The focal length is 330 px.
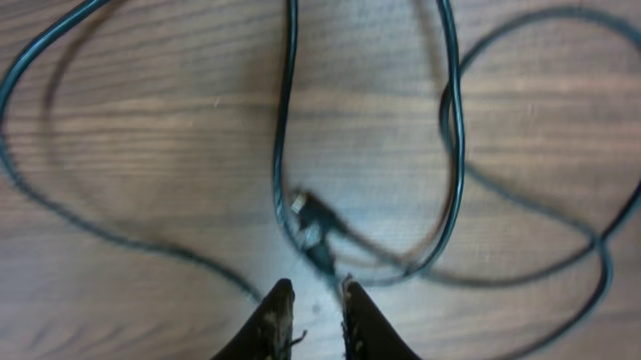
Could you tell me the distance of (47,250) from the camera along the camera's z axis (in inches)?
8.57

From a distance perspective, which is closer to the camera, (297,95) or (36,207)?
(297,95)

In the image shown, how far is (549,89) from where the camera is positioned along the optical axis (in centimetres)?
17.1

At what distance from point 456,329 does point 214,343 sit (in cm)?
18.6

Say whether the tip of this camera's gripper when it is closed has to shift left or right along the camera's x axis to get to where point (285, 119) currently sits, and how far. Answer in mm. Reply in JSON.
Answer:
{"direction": "left", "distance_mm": 19}

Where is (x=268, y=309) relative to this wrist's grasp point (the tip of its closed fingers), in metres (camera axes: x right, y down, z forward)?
(-0.011, -0.005, -0.023)

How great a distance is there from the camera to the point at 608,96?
0.566 feet

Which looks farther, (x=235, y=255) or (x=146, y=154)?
(x=235, y=255)

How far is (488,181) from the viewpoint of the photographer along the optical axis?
0.193 m

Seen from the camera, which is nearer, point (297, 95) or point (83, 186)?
point (297, 95)

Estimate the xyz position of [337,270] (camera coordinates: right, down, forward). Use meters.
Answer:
(0.011, 0.061, 0.222)

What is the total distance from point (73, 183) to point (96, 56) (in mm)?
81

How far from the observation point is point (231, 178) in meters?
0.195

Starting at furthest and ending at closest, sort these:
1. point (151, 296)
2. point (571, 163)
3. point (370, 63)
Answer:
1. point (151, 296)
2. point (571, 163)
3. point (370, 63)

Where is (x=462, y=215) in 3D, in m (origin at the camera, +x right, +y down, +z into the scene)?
(0.088, 0.022, 0.203)

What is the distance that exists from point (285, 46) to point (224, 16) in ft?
0.107

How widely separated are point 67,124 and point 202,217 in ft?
0.299

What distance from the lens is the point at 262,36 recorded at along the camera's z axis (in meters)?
0.163

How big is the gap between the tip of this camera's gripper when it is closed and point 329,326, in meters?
0.167

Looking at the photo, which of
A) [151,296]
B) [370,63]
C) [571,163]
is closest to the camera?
[370,63]

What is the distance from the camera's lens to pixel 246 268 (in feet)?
0.727

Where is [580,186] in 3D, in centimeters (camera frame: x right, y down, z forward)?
(15.6, 0.3, 19.4)

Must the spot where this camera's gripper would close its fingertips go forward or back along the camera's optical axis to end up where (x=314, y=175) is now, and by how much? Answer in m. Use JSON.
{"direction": "forward", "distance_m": 0.098}

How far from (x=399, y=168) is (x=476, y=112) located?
0.168ft

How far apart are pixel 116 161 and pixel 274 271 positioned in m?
0.120

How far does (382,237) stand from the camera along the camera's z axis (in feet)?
0.690

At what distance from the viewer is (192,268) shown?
222 mm
